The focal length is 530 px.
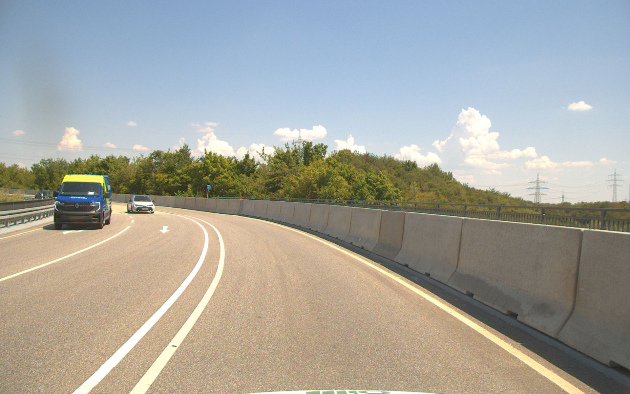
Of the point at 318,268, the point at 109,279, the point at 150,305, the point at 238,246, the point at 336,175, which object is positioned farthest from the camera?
the point at 336,175

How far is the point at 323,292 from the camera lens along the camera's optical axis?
8.56m

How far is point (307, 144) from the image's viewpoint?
176ft

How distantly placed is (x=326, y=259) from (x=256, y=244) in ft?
15.8

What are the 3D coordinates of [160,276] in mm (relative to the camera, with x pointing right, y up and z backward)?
(-3049, -1510, -10119)

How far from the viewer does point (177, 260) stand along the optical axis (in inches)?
503

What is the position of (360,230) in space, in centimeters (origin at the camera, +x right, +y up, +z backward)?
(127, -111, -1675)

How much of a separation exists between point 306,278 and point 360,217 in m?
7.06

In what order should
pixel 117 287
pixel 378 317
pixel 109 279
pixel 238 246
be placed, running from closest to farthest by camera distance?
pixel 378 317 → pixel 117 287 → pixel 109 279 → pixel 238 246

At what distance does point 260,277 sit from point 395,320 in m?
4.09

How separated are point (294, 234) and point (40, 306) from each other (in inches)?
564

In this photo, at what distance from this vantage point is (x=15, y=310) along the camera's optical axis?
7202 millimetres

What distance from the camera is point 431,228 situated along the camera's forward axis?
10682 mm

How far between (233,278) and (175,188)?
238 feet

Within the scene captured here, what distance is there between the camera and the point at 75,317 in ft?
21.9

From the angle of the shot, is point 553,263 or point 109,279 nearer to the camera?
point 553,263

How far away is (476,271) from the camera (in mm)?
8347

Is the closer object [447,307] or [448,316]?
[448,316]

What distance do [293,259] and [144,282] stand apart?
4.30 meters

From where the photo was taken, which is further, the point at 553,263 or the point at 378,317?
the point at 378,317

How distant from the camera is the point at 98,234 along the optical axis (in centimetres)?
2113

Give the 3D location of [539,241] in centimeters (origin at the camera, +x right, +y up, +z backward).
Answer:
(270, -56, -651)

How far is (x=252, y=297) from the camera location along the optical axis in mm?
8119
